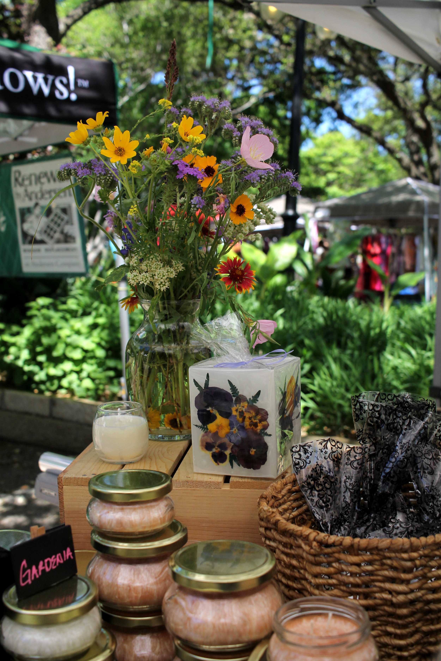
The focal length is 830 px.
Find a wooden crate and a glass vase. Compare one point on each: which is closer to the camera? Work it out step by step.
Wooden crate: at (187, 494), depth ≈ 98.9 cm
Glass vase: at (164, 367), depth ≈ 110.4 cm
Compare the depths: 98.9 < 110.4
Closer to the camera: wooden crate
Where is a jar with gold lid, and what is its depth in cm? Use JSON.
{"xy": [221, 595], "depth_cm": 73.8}
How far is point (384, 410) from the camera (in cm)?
96.6
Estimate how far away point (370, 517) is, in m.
0.956
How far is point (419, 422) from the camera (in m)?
0.950
